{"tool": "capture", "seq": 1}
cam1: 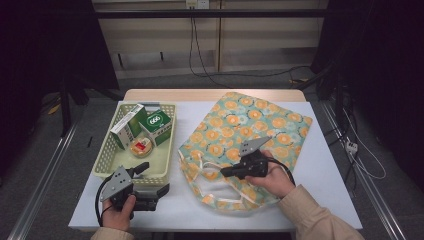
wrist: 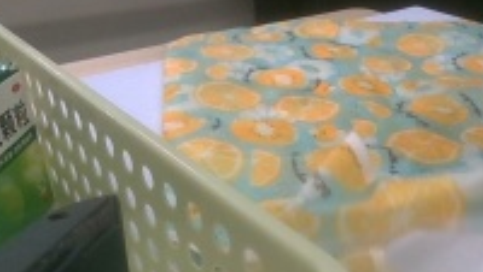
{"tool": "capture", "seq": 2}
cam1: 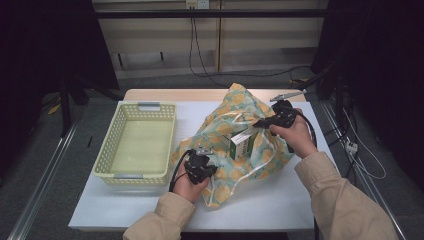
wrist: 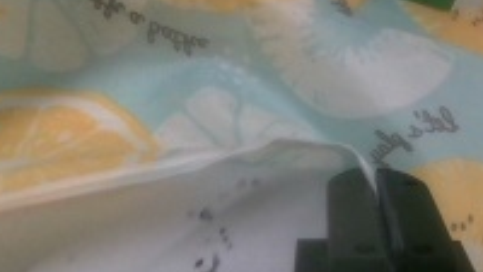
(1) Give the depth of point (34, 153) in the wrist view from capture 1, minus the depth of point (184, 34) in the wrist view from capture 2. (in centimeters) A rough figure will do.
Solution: 15
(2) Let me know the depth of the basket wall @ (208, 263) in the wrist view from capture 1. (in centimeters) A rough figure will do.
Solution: 17
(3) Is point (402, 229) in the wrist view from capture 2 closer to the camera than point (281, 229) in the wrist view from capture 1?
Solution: Yes.
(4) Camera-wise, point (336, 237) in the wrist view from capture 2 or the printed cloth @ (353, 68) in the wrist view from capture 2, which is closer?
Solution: point (336, 237) in the wrist view from capture 2
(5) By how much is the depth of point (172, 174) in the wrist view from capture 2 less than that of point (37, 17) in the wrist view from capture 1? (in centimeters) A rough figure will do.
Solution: 139
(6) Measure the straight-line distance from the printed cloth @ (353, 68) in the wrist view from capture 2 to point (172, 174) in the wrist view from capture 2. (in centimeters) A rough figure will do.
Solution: 5
